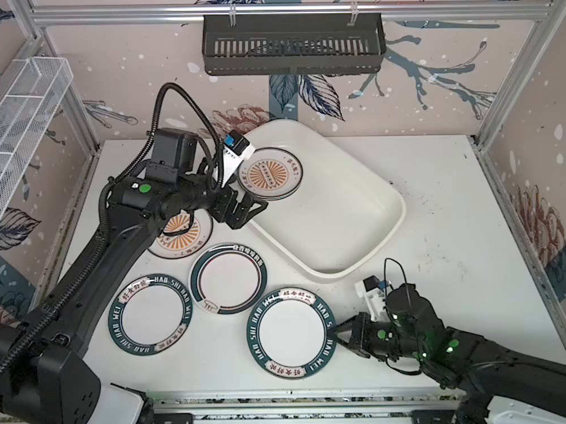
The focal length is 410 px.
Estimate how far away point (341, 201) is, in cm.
107.8
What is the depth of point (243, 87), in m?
1.15
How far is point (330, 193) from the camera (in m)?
1.10
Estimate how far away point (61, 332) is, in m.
0.42
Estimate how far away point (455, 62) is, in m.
1.08
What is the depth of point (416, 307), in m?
0.65
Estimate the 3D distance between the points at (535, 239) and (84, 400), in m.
1.06
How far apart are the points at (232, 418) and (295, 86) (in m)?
0.82
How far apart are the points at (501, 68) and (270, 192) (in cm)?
69.4
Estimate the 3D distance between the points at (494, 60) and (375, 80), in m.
0.30
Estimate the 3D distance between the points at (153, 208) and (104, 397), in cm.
26.0
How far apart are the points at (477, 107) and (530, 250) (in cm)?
42.0
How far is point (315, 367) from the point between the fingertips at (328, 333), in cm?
7.2
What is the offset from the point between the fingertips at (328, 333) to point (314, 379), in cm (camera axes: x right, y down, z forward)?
-3.3, 6.9, -5.0
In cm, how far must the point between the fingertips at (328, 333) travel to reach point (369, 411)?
15.9
